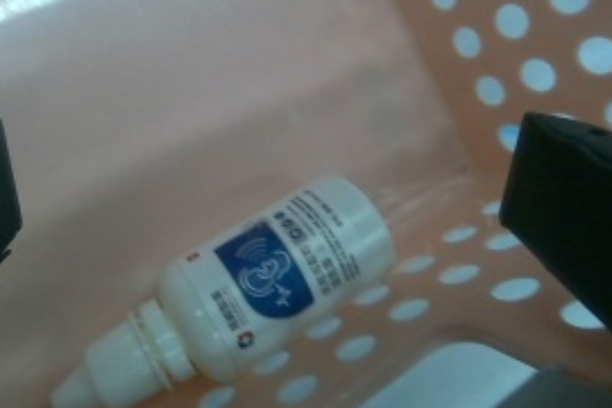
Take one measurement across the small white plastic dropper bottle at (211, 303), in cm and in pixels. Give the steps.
Physical span: about 2.8 cm
Opposite edges: (181, 256), (250, 363)
Span in pixels = sqrt((250 - 181)^2 + (363 - 256)^2) = 127 px
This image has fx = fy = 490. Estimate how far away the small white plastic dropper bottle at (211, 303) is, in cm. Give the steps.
Distance from the camera = focal length * physical span / span in pixels = 490 * 2.8 / 127 = 10.8 cm
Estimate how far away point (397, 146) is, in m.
0.152
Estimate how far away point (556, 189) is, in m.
0.077
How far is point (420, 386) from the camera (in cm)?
8.8
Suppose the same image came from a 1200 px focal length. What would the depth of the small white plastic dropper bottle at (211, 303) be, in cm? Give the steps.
Distance from the camera = focal length * physical span / span in pixels = 1200 * 2.8 / 127 = 26.5 cm
